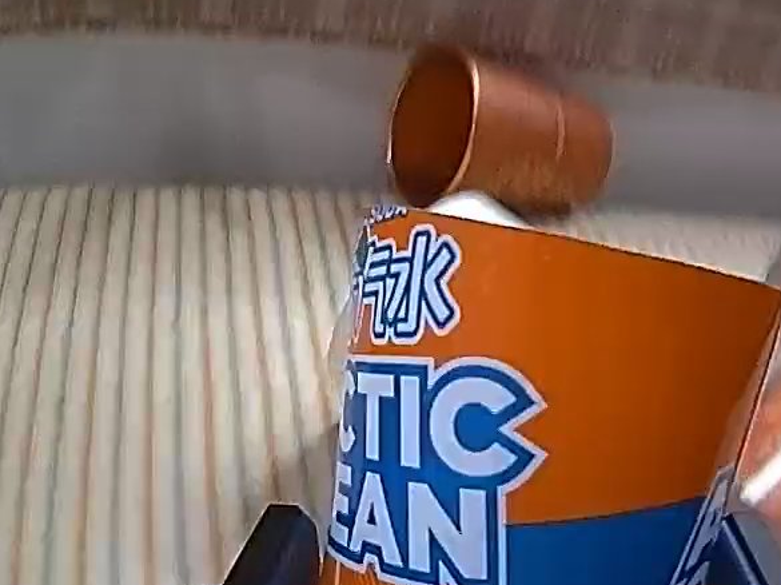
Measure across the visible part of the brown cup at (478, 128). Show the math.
Real span: about 10.1 cm
Opposite edges: (390, 123), (611, 137)
Span in the image = sqrt((611 - 390)^2 + (137 - 123)^2) = 221 px
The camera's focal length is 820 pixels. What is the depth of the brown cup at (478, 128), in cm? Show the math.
Depth = focal length * real span / span in the image = 820 * 10.1 / 221 = 37.5 cm
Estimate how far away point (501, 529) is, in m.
0.09
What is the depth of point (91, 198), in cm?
30.1
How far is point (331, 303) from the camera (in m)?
0.29
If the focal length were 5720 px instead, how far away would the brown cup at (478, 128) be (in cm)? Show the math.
Depth = focal length * real span / span in the image = 5720 * 10.1 / 221 = 261.4 cm
